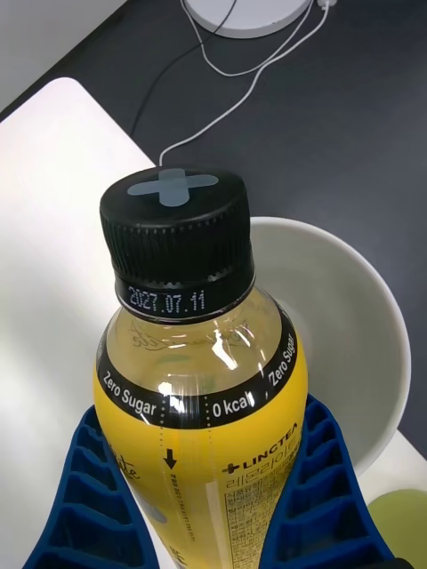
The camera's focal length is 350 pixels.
direct distance the point at column 41, row 421–the point at column 111, row 100 (cm) = 140
nearer to lens (the point at column 41, row 421 / the point at column 369, row 425) = point at column 369, row 425
camera depth of the point at column 181, row 155 (cm) = 137
the point at column 138, row 101 distance to camera (cm) = 145
the point at column 111, row 100 depth (from camera) (cm) = 147
